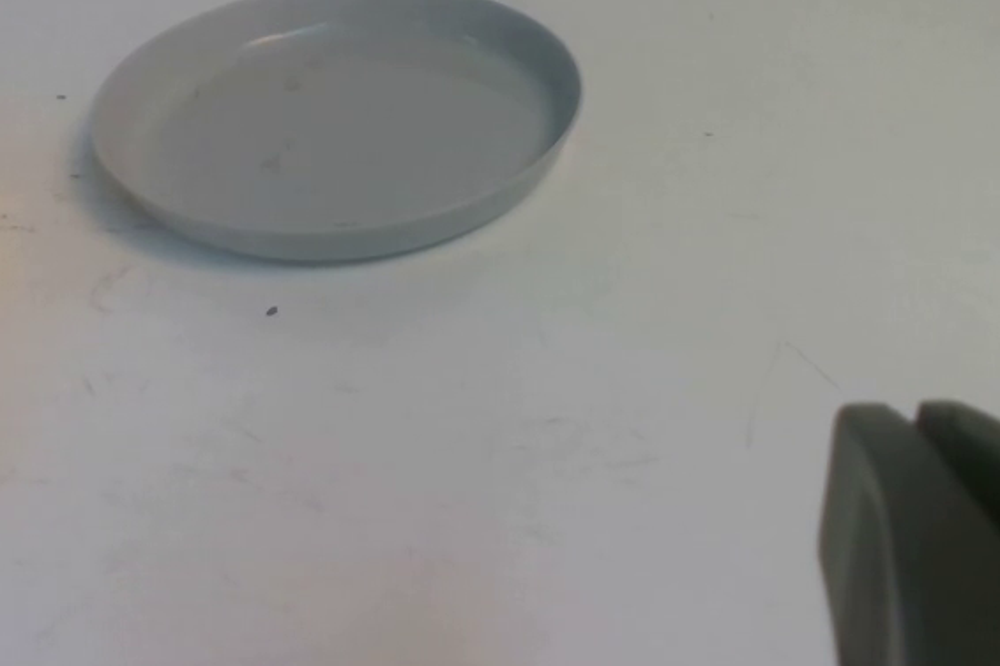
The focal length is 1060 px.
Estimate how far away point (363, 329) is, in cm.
33.2
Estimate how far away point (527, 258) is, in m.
0.36
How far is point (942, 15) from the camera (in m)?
0.50
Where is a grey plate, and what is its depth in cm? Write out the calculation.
Position in the image: (334, 113)
Opposite edges: (88, 145), (579, 102)
Size in pixels = √((579 − 88)² + (145 − 102)²) = 493 px
Actual size ≈ 18.3 cm
Distance from the camera = focal length × actual size ÷ size in pixels = 1060 × 18.3 ÷ 493 = 39.3 cm
